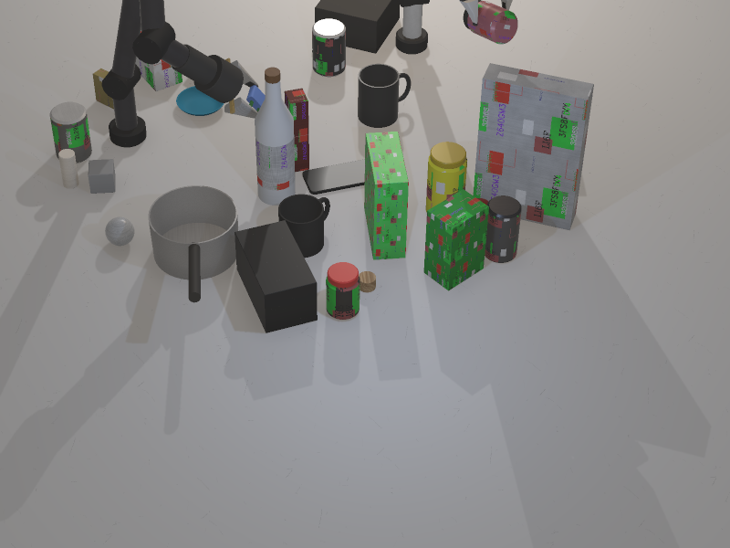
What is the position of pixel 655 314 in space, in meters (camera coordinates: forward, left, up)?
(2.844, -0.544, -0.076)

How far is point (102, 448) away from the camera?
2589 millimetres

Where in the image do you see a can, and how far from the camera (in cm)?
(503,228), 287.6 cm

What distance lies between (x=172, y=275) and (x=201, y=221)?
15.8 centimetres

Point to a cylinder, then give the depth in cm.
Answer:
(367,281), 286.3 cm

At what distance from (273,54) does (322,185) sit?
1.601 ft

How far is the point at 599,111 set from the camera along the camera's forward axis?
10.826 ft

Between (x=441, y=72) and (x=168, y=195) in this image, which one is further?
(x=441, y=72)

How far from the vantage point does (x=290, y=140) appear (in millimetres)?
2967

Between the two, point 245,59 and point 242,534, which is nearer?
point 242,534

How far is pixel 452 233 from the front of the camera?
9.131 ft

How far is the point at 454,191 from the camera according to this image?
2.97m

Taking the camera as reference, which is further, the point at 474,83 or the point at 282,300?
the point at 474,83

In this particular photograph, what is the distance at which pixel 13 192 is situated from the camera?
3079mm

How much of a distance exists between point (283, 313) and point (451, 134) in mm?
676

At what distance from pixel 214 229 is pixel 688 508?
1.07 metres

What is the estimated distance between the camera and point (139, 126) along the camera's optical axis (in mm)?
3185

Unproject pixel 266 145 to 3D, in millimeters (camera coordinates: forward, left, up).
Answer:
(2957, 191, 250)

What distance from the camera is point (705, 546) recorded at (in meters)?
2.46
